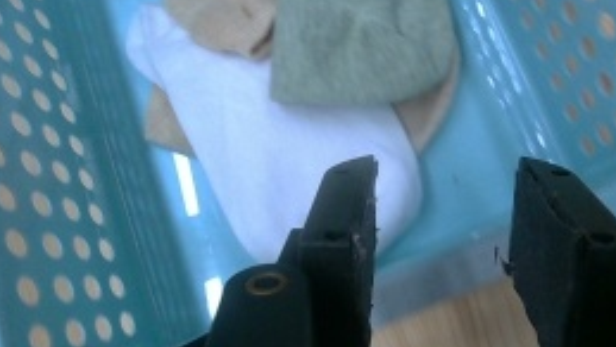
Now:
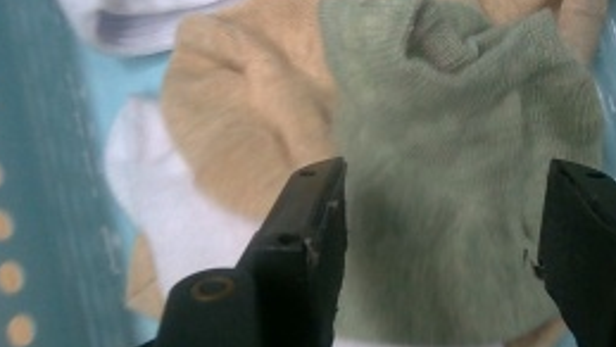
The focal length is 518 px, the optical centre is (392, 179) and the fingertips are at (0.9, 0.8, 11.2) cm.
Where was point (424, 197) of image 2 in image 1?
[332, 8]
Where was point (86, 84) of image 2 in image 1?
[109, 4]
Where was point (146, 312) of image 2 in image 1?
[159, 141]
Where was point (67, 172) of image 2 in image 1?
[98, 62]
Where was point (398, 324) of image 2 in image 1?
[324, 87]
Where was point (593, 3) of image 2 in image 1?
out of view
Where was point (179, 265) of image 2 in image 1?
[182, 88]
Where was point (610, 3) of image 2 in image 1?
out of view
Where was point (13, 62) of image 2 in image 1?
out of view
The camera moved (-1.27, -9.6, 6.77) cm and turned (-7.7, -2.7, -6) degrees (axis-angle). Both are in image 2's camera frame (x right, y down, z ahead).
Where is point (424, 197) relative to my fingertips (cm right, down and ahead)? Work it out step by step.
Same point in image 1: (332, 8)
Lens distortion: small
Corrected for the turn = (332, 8) rotated by (7.7, 2.7, 6) degrees = (377, -77)
Shift in y = -77 - 197 = -274 px
Pixels from centre = -77 - 179 = -256 px
Depth = (focal length * move down - pixels from centre * move ahead) / shift = (518 * (-9.6) - (-256) * 6.77) / (-274) = (-4972.8 - (-1733.12)) / (-274) = -3239.68 / (-274) = 11.8 cm
Right of the camera = (x - centre x) * depth / focal length = (424 - 392) * 11.8 / 518 = 0.7 cm
Down from the camera = (y - centre y) * depth / focal length = (197 - 179) * 11.8 / 518 = 0.4 cm
Offset = (right, down, depth) - fingertips = (0.7, 0.4, 11.8) - (0.9, 0.8, 11.2) = (-0.2, -0.4, 0.6) cm
Is that point where the fingertips would close? maybe
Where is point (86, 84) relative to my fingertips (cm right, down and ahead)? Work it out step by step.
Same point in image 1: (109, 4)
Lens distortion: small
Corrected for the turn = (109, 4) rotated by (7.7, 2.7, 6) degrees = (148, -101)
Shift in y = -101 - 84 = -185 px
Pixels from centre = -101 - 179 = -280 px
Depth = (focal length * move down - pixels from centre * move ahead) / shift = (518 * (-9.6) - (-280) * 6.77) / (-185) = (-4972.8 - (-1895.6)) / (-185) = -3077.2 / (-185) = 16.6 cm
Right of the camera = (x - centre x) * depth / focal length = (86 - 392) * 16.6 / 518 = -9.8 cm
Down from the camera = (y - centre y) * depth / focal length = (84 - 179) * 16.6 / 518 = -3.0 cm
Offset = (right, down, depth) - fingertips = (-9.8, -3.0, 16.6) - (0.9, 0.8, 11.2) = (-10.7, -3.8, 5.4) cm
Is that point where the fingertips would close? no
